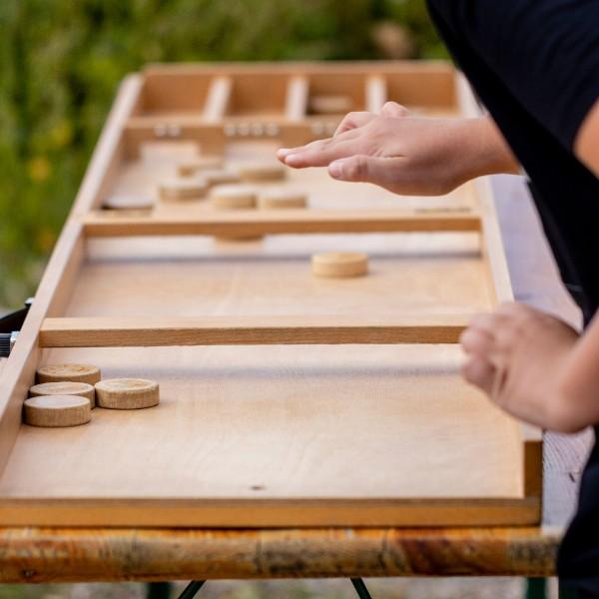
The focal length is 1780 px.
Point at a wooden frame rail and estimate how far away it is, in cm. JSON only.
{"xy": [247, 329], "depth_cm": 145.4}
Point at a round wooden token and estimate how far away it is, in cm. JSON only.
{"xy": [57, 410], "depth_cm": 135.9}
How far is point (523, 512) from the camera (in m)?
1.216
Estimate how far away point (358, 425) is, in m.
1.342
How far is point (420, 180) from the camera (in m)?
1.395
